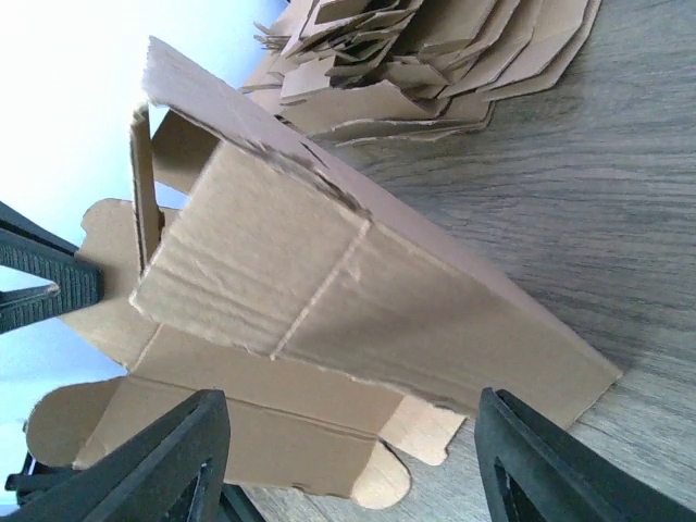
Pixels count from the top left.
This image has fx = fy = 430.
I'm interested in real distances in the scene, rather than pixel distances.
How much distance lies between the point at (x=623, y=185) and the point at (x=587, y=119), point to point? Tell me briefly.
Around 5.9 centimeters, point to point.
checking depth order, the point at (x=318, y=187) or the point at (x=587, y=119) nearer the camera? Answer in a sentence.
That would be the point at (x=318, y=187).
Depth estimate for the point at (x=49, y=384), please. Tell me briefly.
Looks like 66.0 centimeters.
